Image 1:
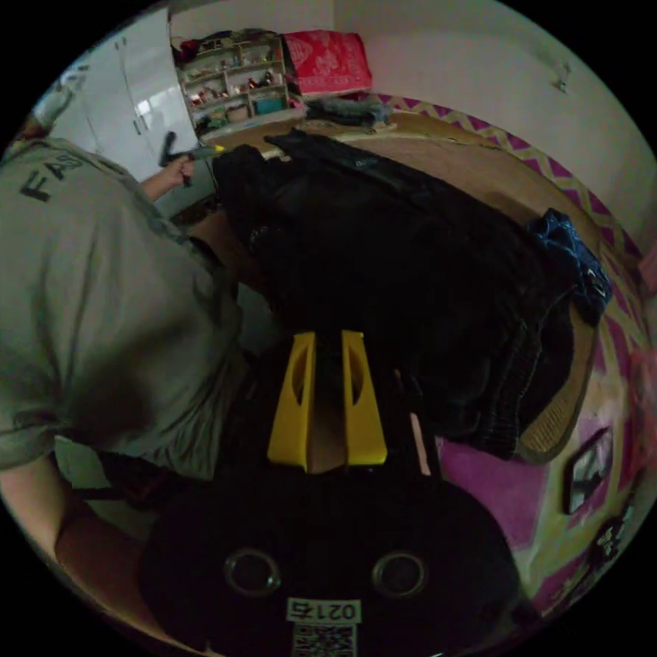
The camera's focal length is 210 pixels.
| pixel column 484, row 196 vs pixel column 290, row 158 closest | Pixel column 484, row 196 |
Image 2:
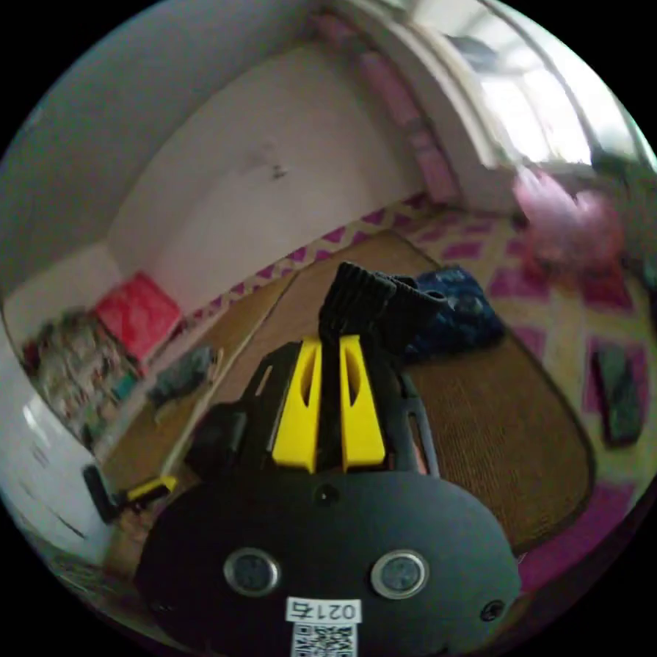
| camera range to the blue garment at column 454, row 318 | 47 cm |
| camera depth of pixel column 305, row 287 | 151 cm |
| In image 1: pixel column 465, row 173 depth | 52 cm |
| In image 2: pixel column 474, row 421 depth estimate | 30 cm |
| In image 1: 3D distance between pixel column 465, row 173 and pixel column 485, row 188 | 10 cm |
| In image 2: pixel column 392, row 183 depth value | 165 cm |
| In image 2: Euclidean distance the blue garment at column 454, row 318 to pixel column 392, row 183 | 182 cm |
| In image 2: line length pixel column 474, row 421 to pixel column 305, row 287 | 137 cm |
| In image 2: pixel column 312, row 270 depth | 182 cm |
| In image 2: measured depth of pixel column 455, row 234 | 107 cm |
